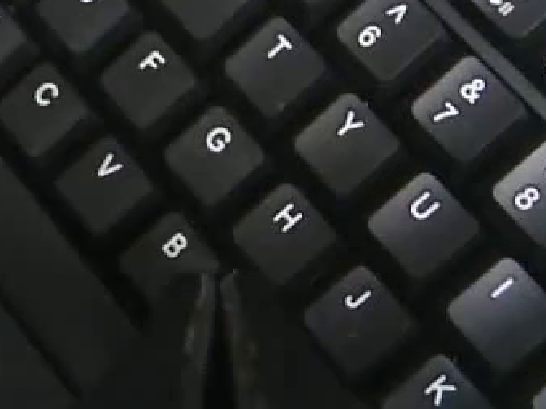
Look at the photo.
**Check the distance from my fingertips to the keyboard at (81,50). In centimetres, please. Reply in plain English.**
6.5cm, roughly.

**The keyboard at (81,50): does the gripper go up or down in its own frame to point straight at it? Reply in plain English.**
The gripper should go up.

